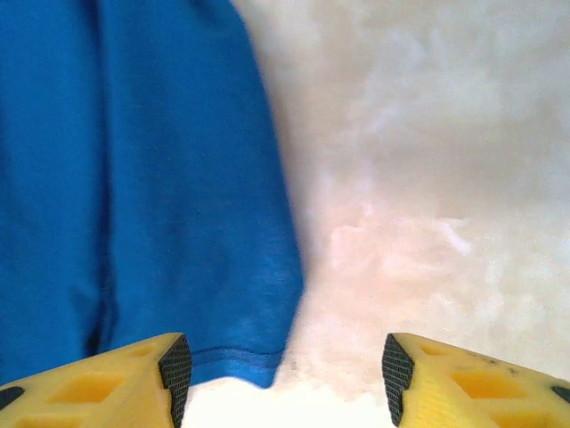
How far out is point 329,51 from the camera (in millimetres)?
153

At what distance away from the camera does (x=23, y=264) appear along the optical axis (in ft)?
0.590

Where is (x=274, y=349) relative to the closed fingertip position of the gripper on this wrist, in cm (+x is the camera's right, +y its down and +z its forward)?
(-0.5, 2.4, 6.5)

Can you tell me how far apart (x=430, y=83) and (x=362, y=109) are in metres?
0.029

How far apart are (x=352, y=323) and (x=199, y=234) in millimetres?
79

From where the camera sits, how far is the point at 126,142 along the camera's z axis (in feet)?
0.477

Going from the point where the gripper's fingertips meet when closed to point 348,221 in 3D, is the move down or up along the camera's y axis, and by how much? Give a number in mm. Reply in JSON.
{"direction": "up", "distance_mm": 34}

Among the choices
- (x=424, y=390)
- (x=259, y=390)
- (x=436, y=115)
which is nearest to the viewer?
(x=424, y=390)

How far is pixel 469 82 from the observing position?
141 mm

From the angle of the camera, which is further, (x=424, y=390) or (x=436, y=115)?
(x=436, y=115)

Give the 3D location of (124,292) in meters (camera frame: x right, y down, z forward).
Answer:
(-0.073, 0.034, 0.159)

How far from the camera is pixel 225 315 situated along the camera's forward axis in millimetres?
159

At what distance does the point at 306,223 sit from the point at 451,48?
9.4 cm

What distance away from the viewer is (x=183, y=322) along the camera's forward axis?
0.159m

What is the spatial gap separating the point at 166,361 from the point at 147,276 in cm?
8.5

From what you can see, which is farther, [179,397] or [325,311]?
[325,311]

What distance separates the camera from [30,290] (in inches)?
7.06

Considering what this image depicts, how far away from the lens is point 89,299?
15.8 centimetres

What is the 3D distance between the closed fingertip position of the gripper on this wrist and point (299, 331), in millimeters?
73

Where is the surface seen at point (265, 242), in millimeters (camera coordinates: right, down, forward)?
(-8, 11, 153)

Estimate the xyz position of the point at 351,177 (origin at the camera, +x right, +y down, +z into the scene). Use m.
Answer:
(0.029, -0.018, 0.154)

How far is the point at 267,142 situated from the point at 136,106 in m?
0.057

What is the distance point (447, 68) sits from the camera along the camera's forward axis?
143 millimetres

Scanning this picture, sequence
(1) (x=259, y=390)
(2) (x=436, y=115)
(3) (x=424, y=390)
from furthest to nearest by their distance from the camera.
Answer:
(1) (x=259, y=390) > (2) (x=436, y=115) > (3) (x=424, y=390)

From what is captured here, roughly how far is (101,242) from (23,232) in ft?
0.185

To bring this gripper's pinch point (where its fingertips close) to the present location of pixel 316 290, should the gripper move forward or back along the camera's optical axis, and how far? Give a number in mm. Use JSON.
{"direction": "forward", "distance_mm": 67}
